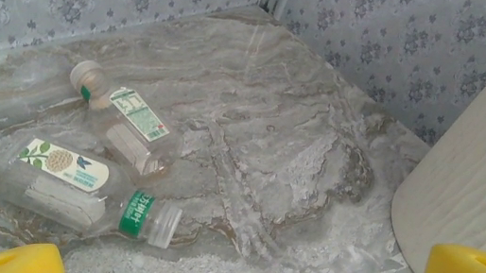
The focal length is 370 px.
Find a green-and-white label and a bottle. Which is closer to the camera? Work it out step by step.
Green-and-white label: at (125, 99), depth ≈ 39.9 cm
Bottle: at (73, 187), depth ≈ 31.5 cm
Comparison: 31.5 < 39.9
Answer: bottle
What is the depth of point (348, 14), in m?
0.712
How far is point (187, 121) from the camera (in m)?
0.487
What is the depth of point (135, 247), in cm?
35.3
